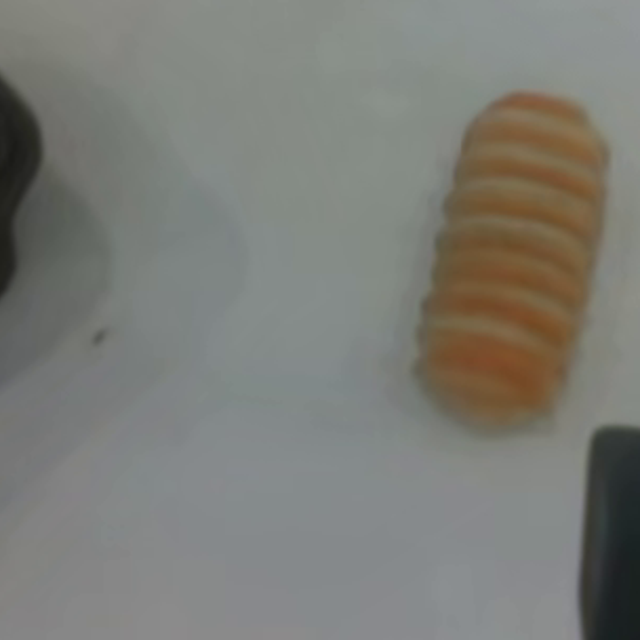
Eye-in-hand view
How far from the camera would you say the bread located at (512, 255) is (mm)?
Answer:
It's roughly 482 millimeters from the lens.
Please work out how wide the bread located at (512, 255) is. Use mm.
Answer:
My estimate is 60 millimeters.
